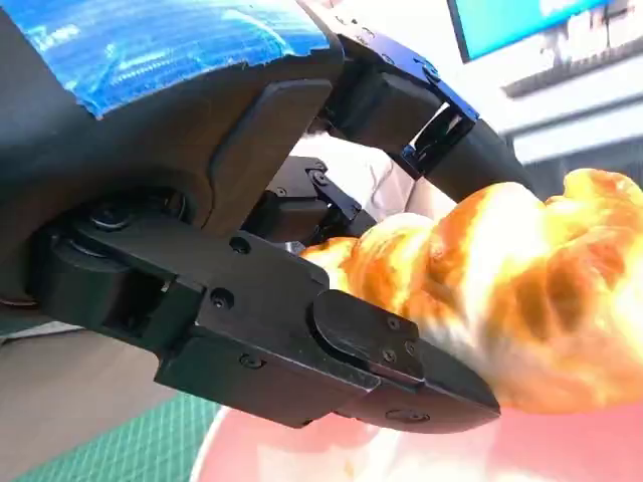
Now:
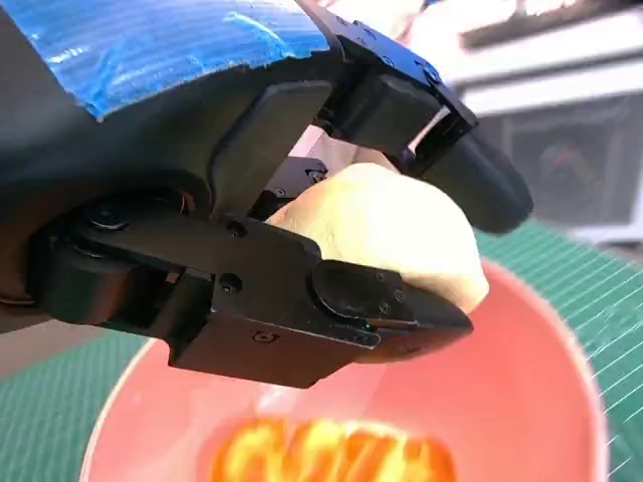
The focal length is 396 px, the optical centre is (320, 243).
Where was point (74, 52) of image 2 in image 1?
moved
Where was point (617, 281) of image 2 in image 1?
out of view
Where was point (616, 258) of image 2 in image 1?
out of view
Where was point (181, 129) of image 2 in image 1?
on the gripper
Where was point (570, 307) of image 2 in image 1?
out of view
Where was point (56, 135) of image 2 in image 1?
on the gripper
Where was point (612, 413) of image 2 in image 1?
out of view
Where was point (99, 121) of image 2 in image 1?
on the gripper
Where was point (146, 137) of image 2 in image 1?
on the gripper
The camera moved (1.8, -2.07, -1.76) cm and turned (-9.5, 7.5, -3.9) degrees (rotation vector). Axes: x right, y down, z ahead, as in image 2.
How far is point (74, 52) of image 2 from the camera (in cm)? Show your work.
In image 1: it moved, so can't triangulate
Depth by eye ~ 5.0 cm
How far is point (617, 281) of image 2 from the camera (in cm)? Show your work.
In image 1: out of view, so can't triangulate
Depth by eye ~ 29.7 cm
